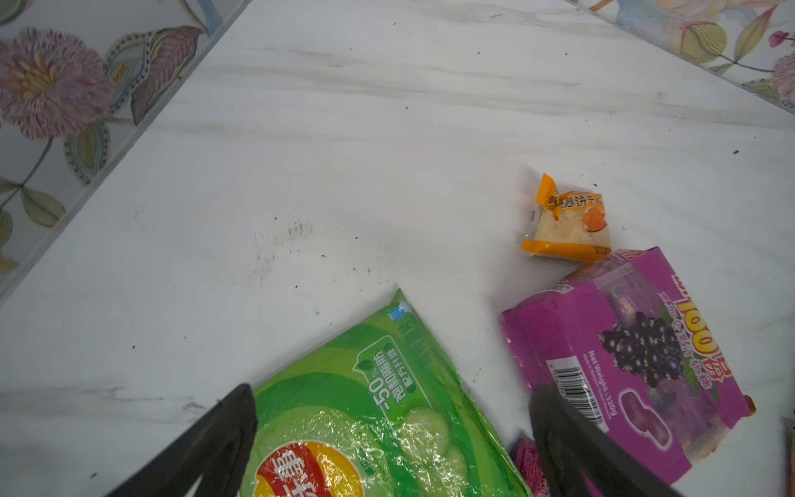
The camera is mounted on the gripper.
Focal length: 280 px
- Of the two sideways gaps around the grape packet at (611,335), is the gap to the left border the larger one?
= yes
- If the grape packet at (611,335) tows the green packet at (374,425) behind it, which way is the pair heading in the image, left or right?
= right
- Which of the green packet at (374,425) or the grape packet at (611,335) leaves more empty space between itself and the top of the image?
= the green packet
